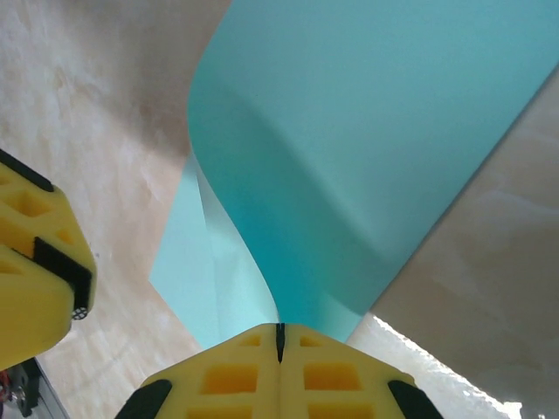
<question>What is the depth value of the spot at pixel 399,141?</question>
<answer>The camera is 3.6 inches from the spot at pixel 399,141.</answer>
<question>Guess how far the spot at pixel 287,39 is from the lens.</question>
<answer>4.3 inches, roughly.</answer>
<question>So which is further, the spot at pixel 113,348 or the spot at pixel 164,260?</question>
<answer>It's the spot at pixel 113,348.</answer>
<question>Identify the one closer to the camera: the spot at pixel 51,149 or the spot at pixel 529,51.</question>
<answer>The spot at pixel 529,51, it seems.</answer>
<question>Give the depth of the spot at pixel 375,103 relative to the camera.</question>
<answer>Approximately 3.7 inches.</answer>
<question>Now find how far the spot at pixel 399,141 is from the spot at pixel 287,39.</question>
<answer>Close to 1.9 inches.</answer>
